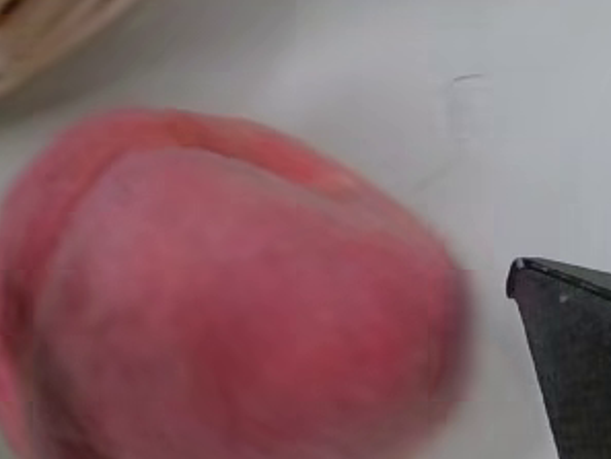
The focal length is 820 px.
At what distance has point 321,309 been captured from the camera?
0.091m

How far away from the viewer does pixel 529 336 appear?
106 millimetres

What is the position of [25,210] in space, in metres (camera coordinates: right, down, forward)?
(-0.033, -0.002, 0.092)

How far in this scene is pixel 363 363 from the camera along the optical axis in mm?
94

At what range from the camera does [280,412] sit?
92mm

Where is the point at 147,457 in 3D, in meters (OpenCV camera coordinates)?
(-0.017, 0.025, 0.088)

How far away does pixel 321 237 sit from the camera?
9.5 cm

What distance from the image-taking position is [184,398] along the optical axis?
0.089 metres

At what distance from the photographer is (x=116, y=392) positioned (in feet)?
0.288

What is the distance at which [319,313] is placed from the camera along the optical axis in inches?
3.57

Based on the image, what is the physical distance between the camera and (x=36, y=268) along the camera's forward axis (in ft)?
0.290

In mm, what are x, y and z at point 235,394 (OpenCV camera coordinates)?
(-8, 18, 90)
